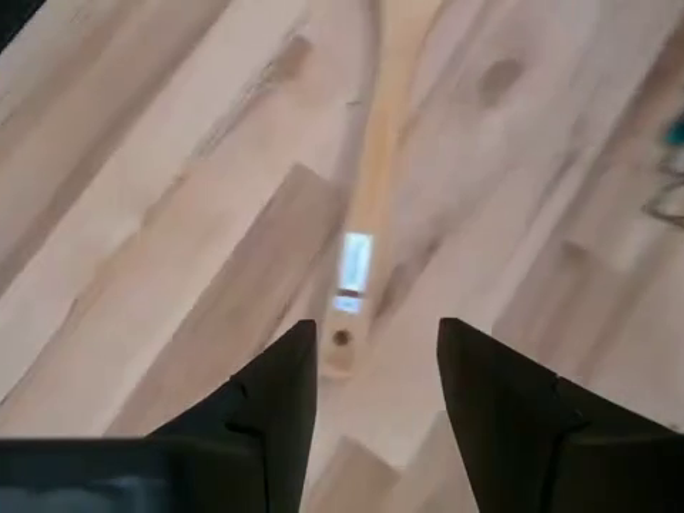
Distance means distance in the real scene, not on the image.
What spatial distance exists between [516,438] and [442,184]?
0.19 m

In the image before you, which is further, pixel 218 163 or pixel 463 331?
pixel 218 163

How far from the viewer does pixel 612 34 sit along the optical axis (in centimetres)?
26.1

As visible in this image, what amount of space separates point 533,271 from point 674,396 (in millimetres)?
89

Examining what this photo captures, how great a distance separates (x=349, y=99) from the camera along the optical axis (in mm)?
256

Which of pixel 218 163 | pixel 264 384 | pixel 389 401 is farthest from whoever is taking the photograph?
pixel 218 163

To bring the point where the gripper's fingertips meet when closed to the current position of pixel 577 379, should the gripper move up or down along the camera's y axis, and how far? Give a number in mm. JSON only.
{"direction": "down", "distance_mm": 42}

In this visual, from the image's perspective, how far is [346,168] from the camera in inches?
9.74

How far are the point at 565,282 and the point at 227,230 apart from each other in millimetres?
177

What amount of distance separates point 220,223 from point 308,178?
0.174 ft

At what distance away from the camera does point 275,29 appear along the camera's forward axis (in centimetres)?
26.7

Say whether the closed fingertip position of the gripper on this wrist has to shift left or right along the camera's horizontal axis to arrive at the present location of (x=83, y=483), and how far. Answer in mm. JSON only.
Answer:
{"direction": "left", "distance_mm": 30}

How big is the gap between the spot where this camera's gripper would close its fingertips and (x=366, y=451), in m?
0.13

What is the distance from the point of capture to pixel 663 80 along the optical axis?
0.26m

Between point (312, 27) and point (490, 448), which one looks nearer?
point (490, 448)

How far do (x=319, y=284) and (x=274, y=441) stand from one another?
17.4 centimetres

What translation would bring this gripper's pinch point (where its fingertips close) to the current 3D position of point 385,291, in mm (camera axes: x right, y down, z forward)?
(12, -1, 126)

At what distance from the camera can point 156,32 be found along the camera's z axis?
269 millimetres

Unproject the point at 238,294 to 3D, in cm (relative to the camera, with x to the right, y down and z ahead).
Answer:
(-5.4, 2.0, 23.8)

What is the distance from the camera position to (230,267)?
0.24 m

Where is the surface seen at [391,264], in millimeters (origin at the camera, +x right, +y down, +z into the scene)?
(25, 4, 238)

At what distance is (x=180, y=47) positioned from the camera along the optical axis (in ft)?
0.88

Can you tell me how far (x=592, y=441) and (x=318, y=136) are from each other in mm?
222

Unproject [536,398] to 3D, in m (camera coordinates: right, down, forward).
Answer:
(0.028, 0.020, 0.066)

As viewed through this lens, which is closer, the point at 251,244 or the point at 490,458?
the point at 490,458

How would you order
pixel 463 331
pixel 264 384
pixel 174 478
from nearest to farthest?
1. pixel 174 478
2. pixel 264 384
3. pixel 463 331

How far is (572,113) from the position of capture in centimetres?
25.2
